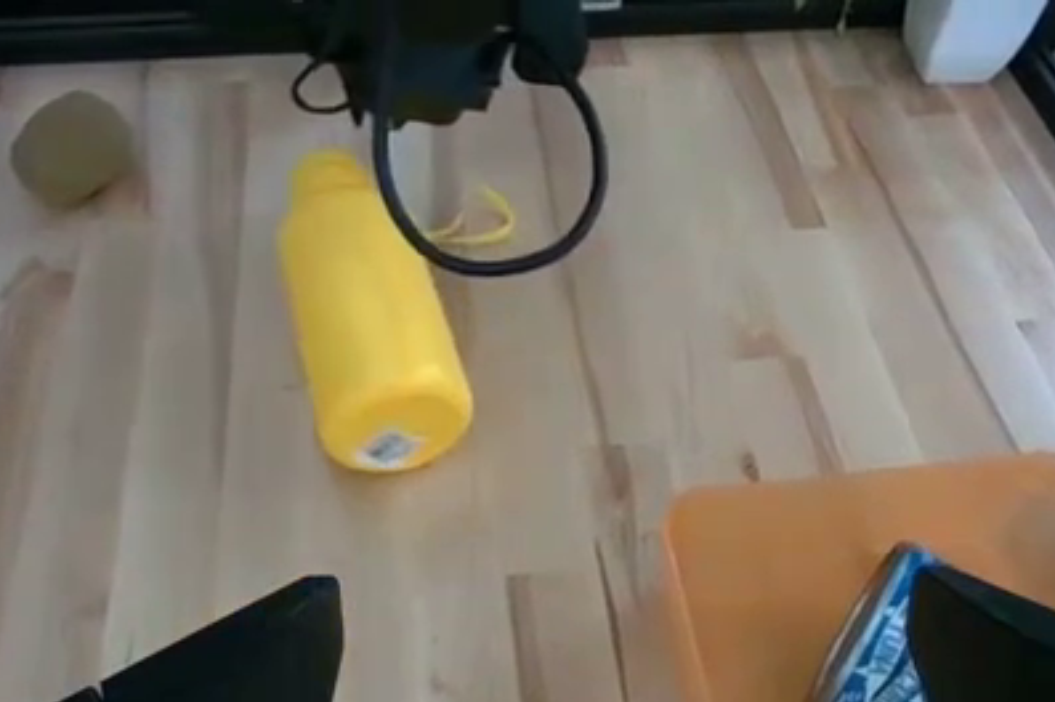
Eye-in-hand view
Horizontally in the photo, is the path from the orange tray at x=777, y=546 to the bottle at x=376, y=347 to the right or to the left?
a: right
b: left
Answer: b
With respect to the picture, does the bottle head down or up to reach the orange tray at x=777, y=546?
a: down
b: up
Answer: a
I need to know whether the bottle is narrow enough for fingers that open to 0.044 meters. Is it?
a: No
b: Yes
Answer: a
